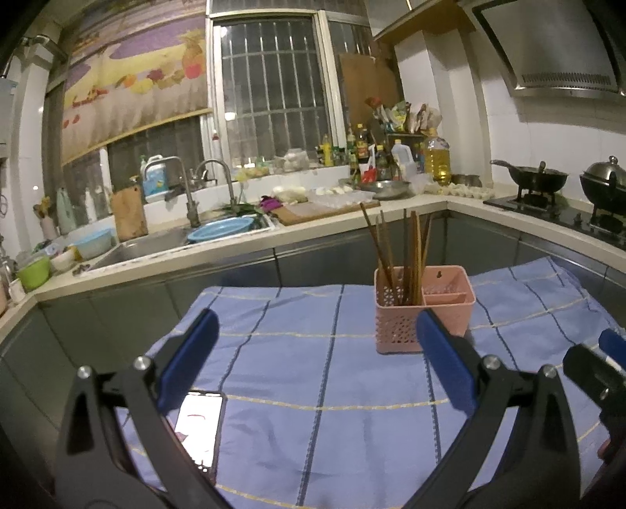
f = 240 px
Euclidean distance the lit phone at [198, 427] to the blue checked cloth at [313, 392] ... 18.6 cm
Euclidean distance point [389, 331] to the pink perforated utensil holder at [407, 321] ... 3.3 cm
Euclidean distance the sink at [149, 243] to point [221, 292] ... 59.2 cm
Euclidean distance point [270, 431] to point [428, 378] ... 24.4 cm
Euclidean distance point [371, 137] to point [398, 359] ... 125.6 cm
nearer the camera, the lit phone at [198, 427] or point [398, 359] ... the lit phone at [198, 427]
